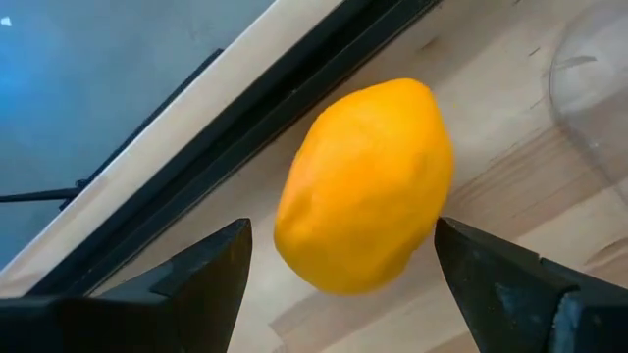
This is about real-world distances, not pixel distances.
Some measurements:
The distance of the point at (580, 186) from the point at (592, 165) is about 9 millimeters.
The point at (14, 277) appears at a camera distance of 175 millimeters.
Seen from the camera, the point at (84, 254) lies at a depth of 160 millimeters.
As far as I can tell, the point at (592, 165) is 123 millimeters from the camera.
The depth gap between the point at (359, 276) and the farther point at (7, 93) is 800 millimeters.
